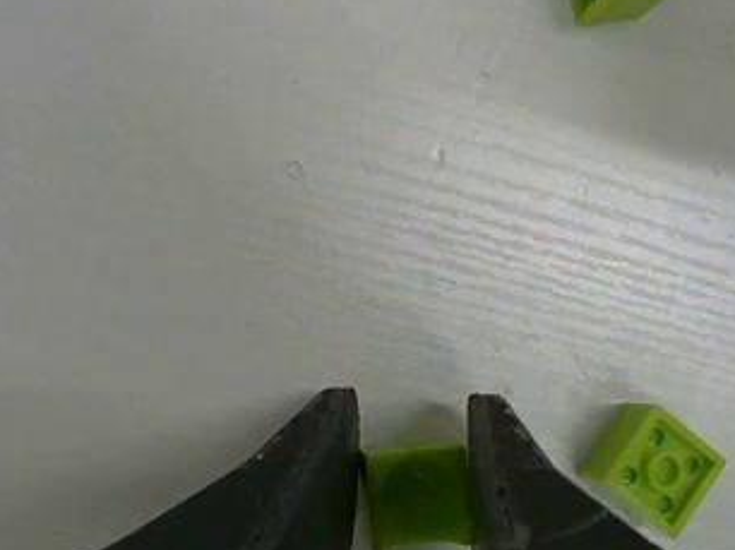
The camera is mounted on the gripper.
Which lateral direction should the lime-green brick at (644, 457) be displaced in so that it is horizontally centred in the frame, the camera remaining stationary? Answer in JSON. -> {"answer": "left"}
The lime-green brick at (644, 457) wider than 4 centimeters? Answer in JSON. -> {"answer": false}
